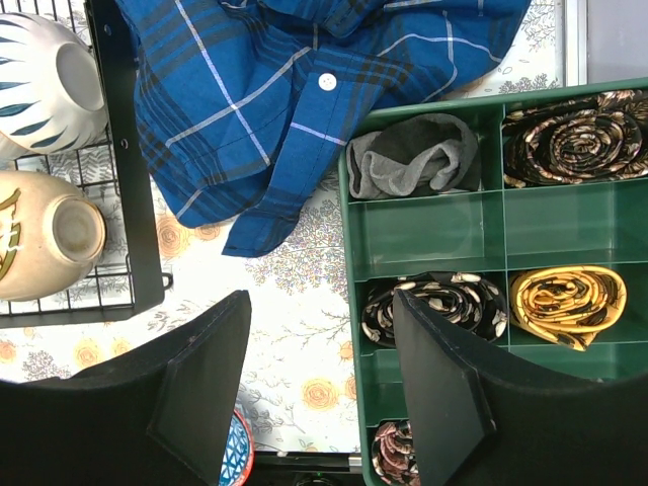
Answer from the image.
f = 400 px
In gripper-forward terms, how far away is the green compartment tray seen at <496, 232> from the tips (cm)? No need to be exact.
13 centimetres
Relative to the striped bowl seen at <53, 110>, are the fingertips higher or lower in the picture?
lower
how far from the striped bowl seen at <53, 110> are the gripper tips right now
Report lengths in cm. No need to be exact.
29 centimetres
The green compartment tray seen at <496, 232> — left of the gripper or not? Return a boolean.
false
